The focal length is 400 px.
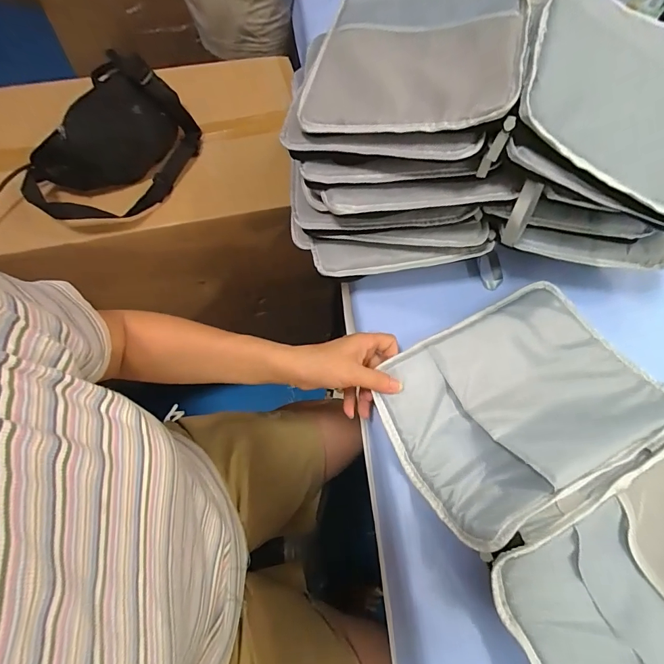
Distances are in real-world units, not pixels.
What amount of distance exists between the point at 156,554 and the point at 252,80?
836 millimetres

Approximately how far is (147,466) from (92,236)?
0.431m

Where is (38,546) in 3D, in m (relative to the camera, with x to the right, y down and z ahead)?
(-0.150, 0.109, 0.204)

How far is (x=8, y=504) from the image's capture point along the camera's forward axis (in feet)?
0.655

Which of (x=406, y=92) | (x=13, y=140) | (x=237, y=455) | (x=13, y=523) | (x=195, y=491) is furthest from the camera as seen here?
(x=13, y=140)

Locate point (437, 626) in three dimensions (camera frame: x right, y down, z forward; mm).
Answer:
(94, 263, 358)

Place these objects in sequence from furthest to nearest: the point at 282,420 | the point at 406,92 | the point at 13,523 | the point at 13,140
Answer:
1. the point at 13,140
2. the point at 282,420
3. the point at 406,92
4. the point at 13,523

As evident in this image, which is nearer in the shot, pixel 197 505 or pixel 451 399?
pixel 197 505

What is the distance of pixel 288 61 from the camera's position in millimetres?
811

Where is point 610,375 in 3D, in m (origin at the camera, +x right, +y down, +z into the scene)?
(0.307, 0.048, 0.441)

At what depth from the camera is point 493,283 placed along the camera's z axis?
0.515 m

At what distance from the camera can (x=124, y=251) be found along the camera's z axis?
23.95 inches

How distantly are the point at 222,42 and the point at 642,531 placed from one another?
130.7 centimetres

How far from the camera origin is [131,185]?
631 mm

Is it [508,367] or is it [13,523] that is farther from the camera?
[508,367]

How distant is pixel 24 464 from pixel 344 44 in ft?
1.582

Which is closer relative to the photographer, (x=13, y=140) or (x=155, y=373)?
(x=155, y=373)

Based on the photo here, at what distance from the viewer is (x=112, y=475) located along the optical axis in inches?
10.31

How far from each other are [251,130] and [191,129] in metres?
0.101

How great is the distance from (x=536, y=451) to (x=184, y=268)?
58.5 centimetres

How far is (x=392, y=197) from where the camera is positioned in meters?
0.432

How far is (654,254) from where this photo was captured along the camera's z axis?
476 mm

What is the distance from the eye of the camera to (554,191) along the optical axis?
40.7 cm
